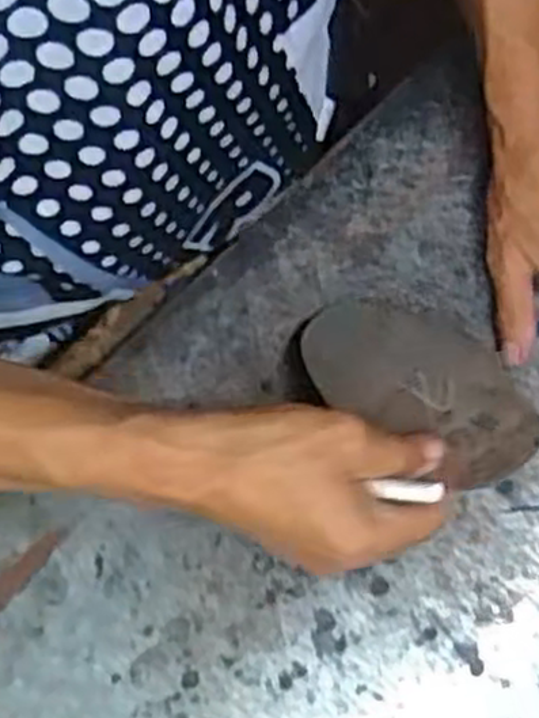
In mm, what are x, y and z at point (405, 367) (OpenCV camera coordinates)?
(71, 4, 509)

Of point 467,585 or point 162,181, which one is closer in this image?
point 162,181

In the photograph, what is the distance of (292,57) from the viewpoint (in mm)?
432

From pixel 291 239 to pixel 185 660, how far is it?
0.231 metres

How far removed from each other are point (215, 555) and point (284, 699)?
0.082 m

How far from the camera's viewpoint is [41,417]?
0.403 metres

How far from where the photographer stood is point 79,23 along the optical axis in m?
0.324

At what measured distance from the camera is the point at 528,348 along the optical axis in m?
0.522

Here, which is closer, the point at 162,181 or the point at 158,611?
the point at 162,181

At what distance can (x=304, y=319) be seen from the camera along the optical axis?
1.771 ft

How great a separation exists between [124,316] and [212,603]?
16.0 centimetres

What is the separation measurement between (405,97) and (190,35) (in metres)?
0.244

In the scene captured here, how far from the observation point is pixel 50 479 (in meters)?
0.402

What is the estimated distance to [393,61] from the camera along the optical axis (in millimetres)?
653

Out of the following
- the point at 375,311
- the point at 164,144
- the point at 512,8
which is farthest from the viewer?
the point at 375,311

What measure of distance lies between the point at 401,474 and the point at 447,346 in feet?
0.346

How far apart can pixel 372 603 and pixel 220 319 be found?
171 mm

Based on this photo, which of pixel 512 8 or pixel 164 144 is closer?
pixel 164 144

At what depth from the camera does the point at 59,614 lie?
503mm

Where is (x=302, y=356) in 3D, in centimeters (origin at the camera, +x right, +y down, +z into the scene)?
(1.8, -0.1, 52.0)

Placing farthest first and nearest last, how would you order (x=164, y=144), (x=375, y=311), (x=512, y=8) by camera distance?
(x=375, y=311), (x=512, y=8), (x=164, y=144)

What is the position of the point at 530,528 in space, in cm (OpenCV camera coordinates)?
(14.0, 9.1, 51.5)

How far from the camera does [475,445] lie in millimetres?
469
